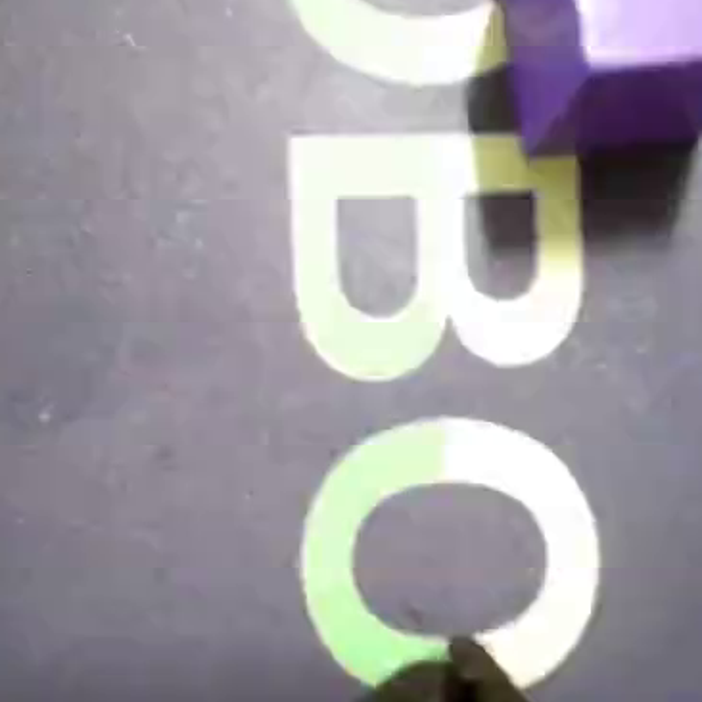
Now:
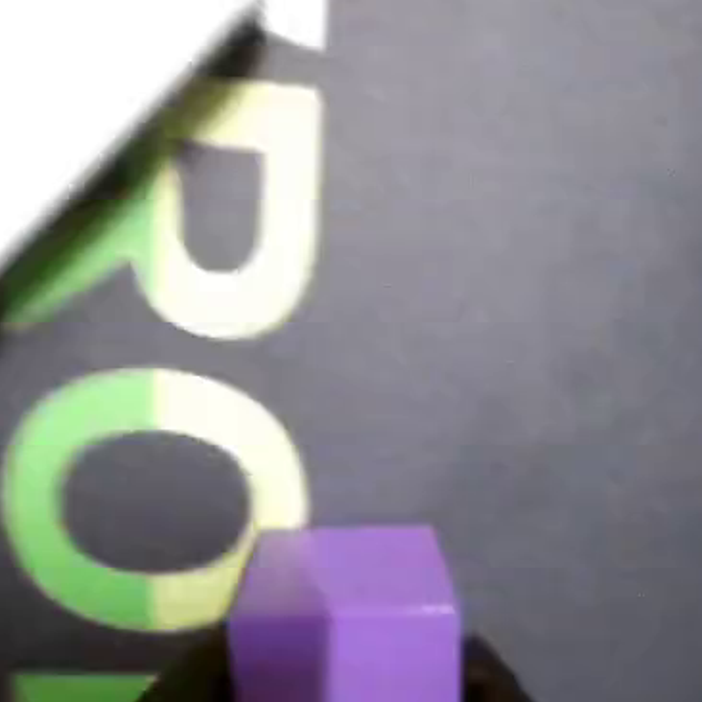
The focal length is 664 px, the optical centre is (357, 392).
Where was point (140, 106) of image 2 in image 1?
out of view
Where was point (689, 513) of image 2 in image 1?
out of view
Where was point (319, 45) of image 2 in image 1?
out of view
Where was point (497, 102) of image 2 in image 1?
out of view
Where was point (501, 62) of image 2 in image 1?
out of view
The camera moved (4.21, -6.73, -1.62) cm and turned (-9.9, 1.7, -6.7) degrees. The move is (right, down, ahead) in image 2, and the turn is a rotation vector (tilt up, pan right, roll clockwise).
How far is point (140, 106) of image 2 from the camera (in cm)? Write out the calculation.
Match in image 1: out of view, so can't triangulate
Depth by eye ≈ 6.3 cm
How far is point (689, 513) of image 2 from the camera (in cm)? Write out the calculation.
Match in image 1: out of view, so can't triangulate
Depth by eye ≈ 8.6 cm
